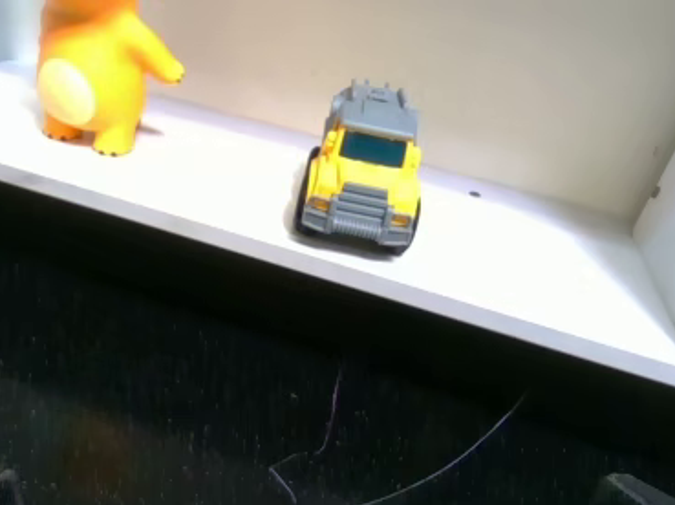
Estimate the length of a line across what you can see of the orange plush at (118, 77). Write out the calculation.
Physical size ≈ 8.5 cm
Endpoints: (39, 77), (182, 77)
Size in pixels = 182 - 39 = 143 px
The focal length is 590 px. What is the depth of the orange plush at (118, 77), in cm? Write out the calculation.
Depth = focal length × physical size / size in pixels = 590 × 8.5 / 143 = 35.1 cm
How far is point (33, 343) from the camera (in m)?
0.36
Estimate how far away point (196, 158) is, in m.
0.40
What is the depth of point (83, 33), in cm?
34.0
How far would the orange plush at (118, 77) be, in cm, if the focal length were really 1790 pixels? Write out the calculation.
Depth = focal length × physical size / size in pixels = 1790 × 8.5 / 143 = 106.4 cm
